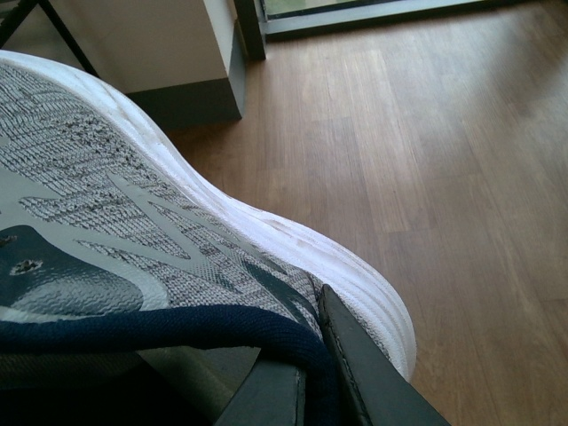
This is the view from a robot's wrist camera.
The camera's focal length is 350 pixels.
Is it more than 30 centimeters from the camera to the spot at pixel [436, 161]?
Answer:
yes
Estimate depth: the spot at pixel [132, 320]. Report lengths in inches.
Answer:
2.5 inches from the camera.
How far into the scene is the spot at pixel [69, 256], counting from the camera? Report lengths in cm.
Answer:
The camera is 7.5 centimeters from the spot at pixel [69, 256].
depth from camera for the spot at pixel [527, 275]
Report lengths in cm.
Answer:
59.4 centimeters, roughly.
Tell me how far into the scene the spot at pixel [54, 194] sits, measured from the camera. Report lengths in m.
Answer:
0.097 meters.
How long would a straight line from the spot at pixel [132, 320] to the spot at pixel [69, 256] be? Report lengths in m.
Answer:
They're about 0.024 meters apart.
